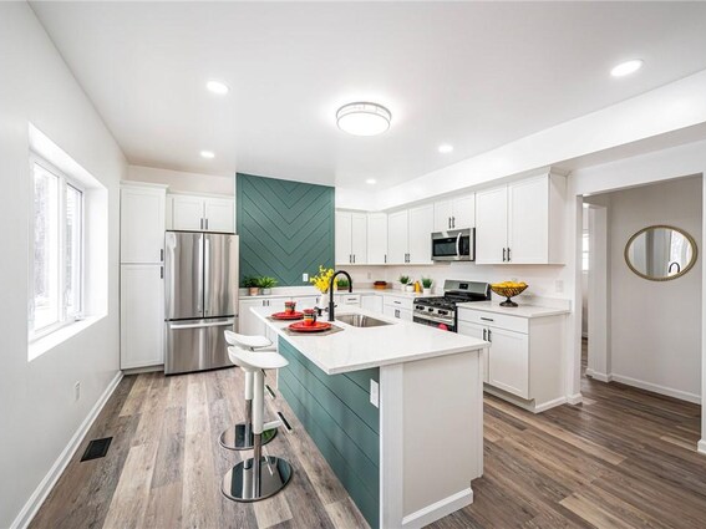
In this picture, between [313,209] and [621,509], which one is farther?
[313,209]

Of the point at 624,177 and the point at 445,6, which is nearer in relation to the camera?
the point at 445,6

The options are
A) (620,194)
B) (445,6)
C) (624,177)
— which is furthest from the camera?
(620,194)

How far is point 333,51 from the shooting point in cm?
205

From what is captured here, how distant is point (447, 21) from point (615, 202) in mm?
3445

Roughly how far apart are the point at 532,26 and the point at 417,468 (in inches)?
96.4

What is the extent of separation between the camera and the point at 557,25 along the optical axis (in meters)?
1.76

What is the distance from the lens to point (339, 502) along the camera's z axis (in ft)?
6.26

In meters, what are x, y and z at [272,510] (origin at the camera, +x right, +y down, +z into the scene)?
(-0.44, 1.36, 1.85)

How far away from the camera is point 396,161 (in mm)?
4230

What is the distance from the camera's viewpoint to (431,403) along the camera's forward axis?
69.6 inches

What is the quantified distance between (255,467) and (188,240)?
2.95m

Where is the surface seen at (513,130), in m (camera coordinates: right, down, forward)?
(1.53, -1.28, 3.11)

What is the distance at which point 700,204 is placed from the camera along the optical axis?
3.21 metres

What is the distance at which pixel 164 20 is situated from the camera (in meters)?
1.83

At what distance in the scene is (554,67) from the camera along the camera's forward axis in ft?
7.00

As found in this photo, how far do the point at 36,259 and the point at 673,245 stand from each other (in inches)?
225

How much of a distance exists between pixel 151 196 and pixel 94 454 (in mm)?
2863

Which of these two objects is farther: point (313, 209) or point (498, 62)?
point (313, 209)

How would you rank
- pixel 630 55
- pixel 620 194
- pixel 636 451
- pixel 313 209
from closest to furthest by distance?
pixel 630 55, pixel 636 451, pixel 620 194, pixel 313 209

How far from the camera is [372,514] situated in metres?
1.71

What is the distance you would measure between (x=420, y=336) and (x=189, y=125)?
2897 mm

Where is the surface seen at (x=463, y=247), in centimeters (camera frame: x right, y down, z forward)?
(142, -22, 420)
